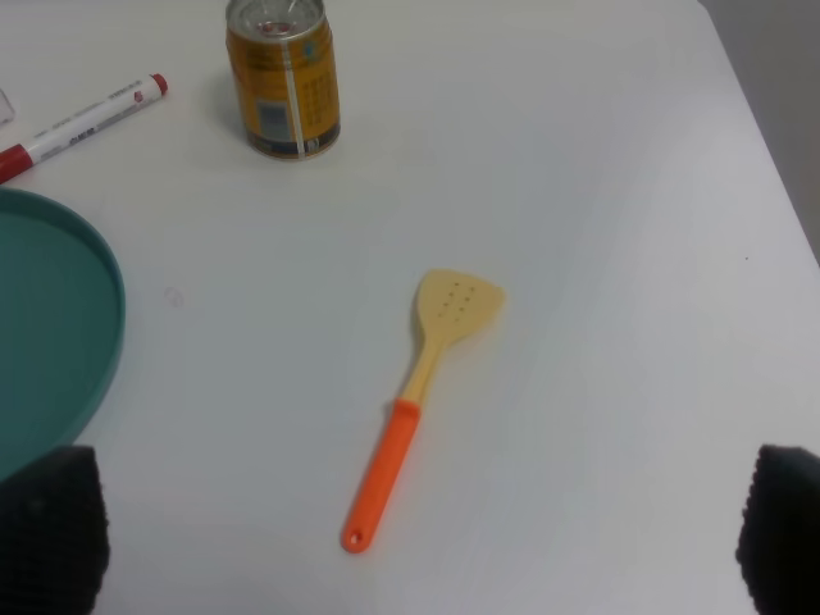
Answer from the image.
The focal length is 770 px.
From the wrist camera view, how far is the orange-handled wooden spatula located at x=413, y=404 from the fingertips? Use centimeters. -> 27.5 centimeters
